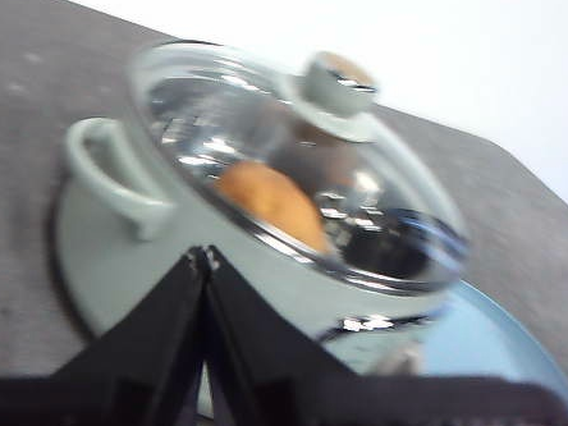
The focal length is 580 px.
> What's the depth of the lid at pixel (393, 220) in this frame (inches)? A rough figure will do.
About 17 inches
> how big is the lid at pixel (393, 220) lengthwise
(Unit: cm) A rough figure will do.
About 24 centimeters
